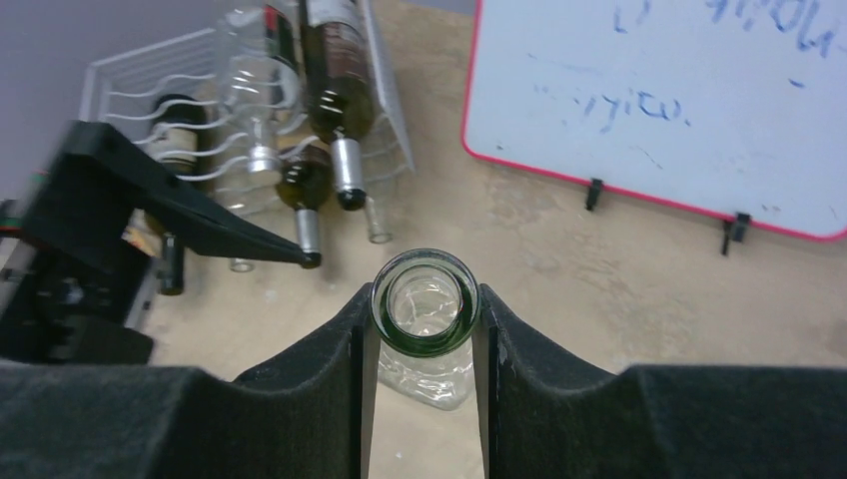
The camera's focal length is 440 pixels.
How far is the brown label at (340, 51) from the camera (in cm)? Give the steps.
Physical span ≈ 3.9 cm
Endpoints: (326, 53), (362, 49)
Span in pixels = √((362 - 326)² + (53 - 49)²) = 36 px
Depth = focal length × physical span / span in pixels = 440 × 3.9 / 36 = 47.7 cm
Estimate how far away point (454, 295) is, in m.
0.128
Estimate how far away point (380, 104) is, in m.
0.468
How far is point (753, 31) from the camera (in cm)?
38.7
